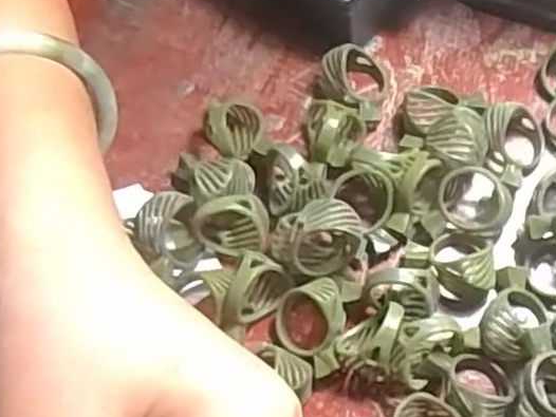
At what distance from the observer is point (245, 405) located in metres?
0.179

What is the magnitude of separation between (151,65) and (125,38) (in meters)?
0.021

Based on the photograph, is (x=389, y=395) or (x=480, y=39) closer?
(x=389, y=395)

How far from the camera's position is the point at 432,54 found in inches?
12.49

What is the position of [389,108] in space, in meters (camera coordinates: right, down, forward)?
(0.048, -0.043, 0.306)

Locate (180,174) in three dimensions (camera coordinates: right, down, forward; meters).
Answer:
(-0.037, -0.013, 0.297)

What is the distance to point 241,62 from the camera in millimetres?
328

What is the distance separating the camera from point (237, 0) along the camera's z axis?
13.51 inches

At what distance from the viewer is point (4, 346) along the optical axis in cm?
18.3

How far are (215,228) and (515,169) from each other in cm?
12.0

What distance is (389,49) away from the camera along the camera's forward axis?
0.321 m

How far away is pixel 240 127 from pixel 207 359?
14.1cm

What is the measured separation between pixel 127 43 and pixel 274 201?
0.105 metres

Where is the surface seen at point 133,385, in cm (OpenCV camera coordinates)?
(-3.3, 4.2, 17.9)

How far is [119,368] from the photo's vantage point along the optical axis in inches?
7.09

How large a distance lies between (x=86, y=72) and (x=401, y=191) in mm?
121

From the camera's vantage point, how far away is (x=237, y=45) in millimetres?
332

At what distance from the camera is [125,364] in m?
0.181

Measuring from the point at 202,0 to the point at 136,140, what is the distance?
7.8 cm
